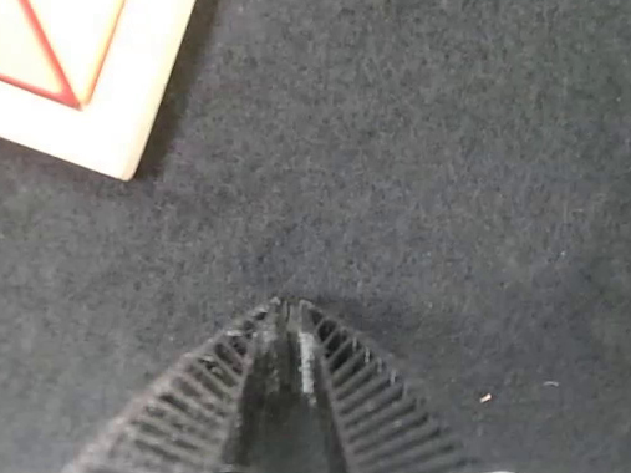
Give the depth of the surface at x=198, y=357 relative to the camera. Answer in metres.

About 0.103 m

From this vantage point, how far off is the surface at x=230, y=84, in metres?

About 0.123 m

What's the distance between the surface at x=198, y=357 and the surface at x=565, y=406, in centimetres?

About 8.4 cm

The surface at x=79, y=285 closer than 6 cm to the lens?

No

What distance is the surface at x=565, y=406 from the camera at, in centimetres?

About 12.9 cm

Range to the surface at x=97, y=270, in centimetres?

About 12.1 cm

